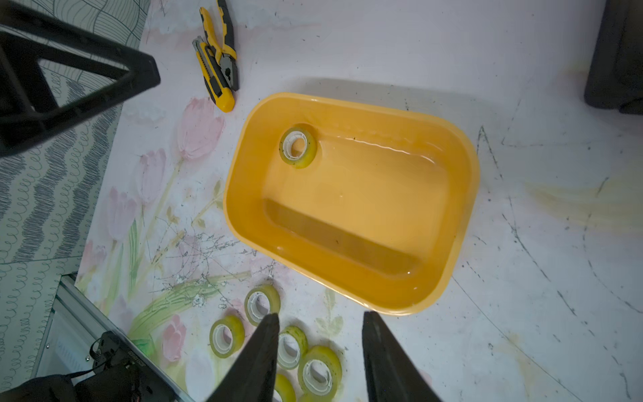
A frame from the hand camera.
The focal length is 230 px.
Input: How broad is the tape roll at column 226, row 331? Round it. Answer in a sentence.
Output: The width across the tape roll at column 226, row 331 works out to 5 cm.
